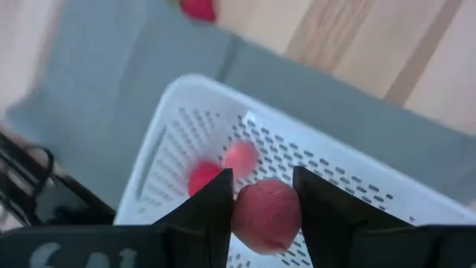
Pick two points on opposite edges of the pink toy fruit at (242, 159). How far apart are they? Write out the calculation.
True size ≈ 3.0 cm
Edge pixels: (229, 146), (252, 170)
Apparent size = √((252 − 229)² + (170 − 146)²) = 33 px
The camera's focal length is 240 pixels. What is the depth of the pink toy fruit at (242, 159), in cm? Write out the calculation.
Depth = focal length × true size ÷ apparent size = 240 × 3.0 ÷ 33 = 21.8 cm
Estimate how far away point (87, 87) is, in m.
0.286
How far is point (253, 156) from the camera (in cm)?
21.7
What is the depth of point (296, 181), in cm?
10.1
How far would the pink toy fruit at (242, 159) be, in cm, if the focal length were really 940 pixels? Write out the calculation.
Depth = focal length × true size ÷ apparent size = 940 × 3.0 ÷ 33 = 85.5 cm
